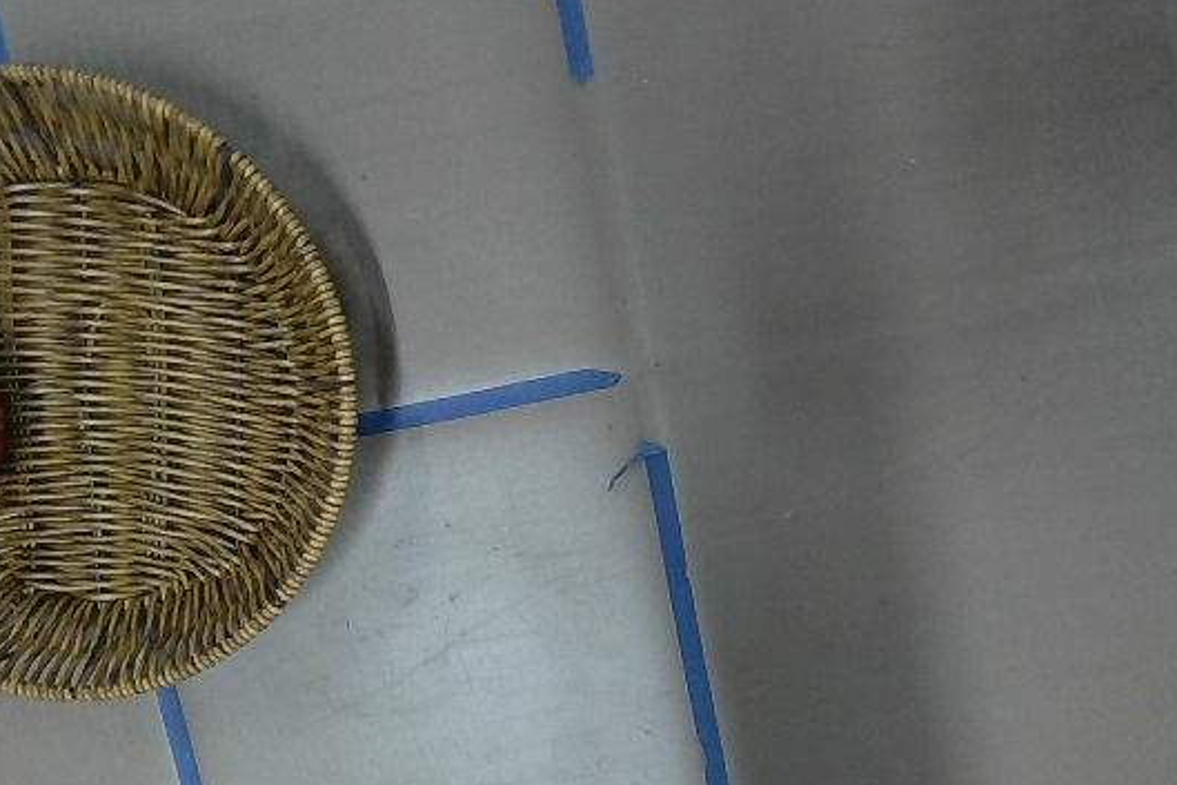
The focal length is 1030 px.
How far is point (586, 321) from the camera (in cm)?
44.0
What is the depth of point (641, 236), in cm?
43.5
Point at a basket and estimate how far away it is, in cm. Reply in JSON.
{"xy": [119, 270], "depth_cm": 43.3}
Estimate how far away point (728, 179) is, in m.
0.431
